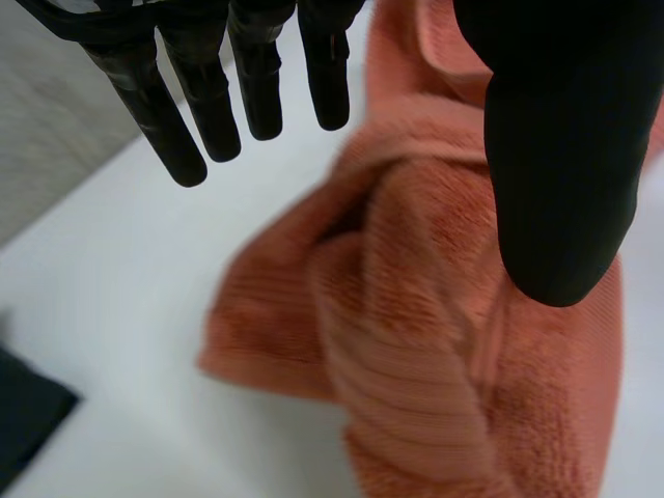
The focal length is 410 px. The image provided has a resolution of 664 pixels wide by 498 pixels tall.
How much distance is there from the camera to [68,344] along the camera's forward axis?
0.304 meters

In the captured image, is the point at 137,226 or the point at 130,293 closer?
the point at 130,293

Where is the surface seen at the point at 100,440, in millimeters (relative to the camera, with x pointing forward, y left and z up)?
(231, 133, -108)

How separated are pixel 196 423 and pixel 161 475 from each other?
0.093 feet

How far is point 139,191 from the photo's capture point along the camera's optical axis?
46.2cm

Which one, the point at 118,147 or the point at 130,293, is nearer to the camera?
the point at 130,293

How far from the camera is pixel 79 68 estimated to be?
542mm

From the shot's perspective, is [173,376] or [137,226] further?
[137,226]

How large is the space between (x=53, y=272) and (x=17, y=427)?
0.210m

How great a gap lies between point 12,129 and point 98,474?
1.572ft

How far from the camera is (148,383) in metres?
0.248

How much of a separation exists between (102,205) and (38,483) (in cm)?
33.0

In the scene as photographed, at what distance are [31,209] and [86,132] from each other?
127mm

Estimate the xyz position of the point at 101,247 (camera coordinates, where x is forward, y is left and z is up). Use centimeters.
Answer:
(39.9, 22.8, 0.5)

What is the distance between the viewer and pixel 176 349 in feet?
0.855

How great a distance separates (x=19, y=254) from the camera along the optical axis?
0.478 meters

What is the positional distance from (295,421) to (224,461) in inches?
1.53

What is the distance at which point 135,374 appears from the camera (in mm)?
258

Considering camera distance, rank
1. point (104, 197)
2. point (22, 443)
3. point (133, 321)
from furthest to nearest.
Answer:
point (104, 197)
point (133, 321)
point (22, 443)

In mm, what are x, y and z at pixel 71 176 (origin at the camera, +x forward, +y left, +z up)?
(560, 363, 105)

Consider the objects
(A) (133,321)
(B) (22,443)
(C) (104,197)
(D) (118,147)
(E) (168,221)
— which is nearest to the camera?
(B) (22,443)

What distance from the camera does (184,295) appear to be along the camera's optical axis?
29.7 centimetres

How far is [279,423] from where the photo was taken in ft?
0.669
